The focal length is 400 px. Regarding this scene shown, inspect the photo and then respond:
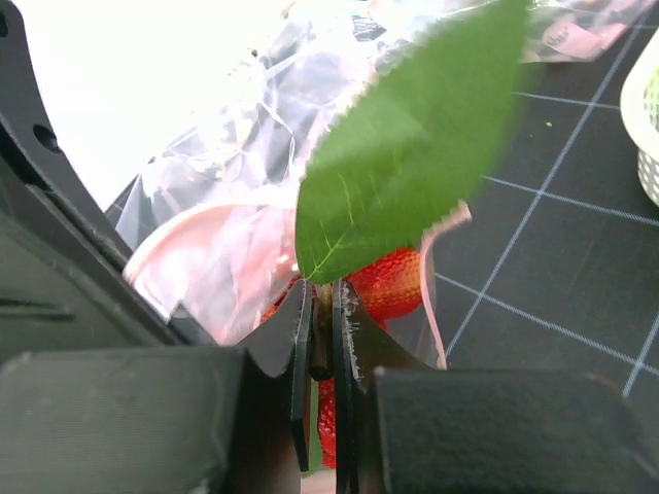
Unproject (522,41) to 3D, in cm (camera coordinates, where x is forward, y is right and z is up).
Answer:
(7.7, 3.7, 3.9)

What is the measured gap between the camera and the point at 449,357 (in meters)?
0.308

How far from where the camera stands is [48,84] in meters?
0.544

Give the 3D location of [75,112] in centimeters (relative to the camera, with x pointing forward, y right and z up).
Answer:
(57.9, -37.1, 19.4)

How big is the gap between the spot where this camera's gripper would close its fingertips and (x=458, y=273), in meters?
0.220

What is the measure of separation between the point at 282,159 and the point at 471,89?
0.447 meters

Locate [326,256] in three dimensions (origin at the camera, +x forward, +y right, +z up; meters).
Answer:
(0.117, -0.001, -0.003)

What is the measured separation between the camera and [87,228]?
10.0 cm

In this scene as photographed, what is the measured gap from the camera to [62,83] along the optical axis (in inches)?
21.90

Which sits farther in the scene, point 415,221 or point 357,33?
point 357,33

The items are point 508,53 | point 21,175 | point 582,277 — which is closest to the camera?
point 508,53

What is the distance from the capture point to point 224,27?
0.642m

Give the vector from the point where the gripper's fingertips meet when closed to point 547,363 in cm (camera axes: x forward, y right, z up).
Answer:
(13.1, 15.4, -6.4)

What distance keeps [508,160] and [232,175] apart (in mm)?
327

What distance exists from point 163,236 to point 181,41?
649 millimetres

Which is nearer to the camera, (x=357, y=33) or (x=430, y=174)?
(x=430, y=174)

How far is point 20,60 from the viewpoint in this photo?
0.110m

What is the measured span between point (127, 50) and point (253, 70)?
0.213m

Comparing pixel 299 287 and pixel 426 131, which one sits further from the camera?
pixel 299 287

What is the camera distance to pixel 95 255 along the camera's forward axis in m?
0.096

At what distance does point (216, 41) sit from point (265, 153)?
26.9 cm

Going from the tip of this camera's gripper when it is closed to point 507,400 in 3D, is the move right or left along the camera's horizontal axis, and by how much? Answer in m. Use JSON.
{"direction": "right", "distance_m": 0.017}

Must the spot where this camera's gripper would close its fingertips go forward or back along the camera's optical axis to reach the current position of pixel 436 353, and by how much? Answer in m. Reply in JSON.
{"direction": "forward", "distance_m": 0.164}

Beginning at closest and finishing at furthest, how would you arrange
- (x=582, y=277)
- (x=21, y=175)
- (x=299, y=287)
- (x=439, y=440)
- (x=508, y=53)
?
1. (x=439, y=440)
2. (x=508, y=53)
3. (x=21, y=175)
4. (x=299, y=287)
5. (x=582, y=277)

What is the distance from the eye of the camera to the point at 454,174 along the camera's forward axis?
0.090 meters

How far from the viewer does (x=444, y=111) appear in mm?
83

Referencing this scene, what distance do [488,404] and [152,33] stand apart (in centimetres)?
73.5
